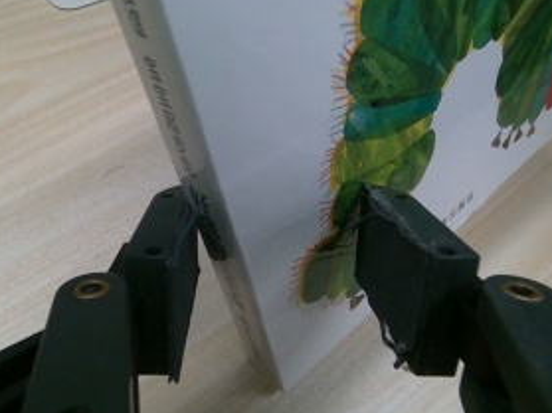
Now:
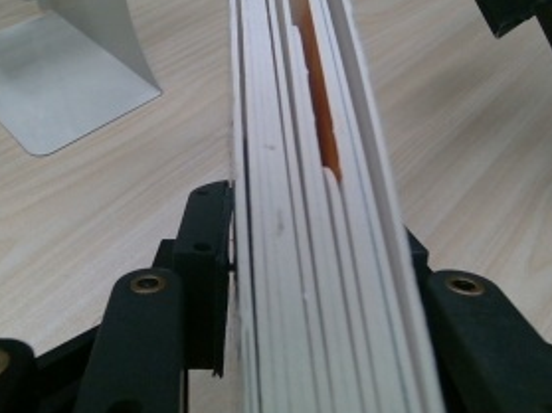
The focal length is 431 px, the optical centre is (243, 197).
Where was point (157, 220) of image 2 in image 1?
hidden
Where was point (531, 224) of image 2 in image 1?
out of view
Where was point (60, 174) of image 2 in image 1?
[84, 30]
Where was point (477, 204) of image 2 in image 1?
hidden
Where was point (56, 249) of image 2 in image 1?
[73, 100]
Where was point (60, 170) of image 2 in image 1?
[84, 26]
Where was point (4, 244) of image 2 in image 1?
[20, 86]
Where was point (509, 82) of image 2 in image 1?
out of view
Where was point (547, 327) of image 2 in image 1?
out of view
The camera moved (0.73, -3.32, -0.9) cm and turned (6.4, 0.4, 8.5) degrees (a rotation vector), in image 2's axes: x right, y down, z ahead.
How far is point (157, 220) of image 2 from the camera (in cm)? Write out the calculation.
In image 1: hidden, so can't triangulate
Depth ≈ 20.5 cm
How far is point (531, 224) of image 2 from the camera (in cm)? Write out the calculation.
In image 1: out of view, so can't triangulate
Depth ≈ 21.0 cm
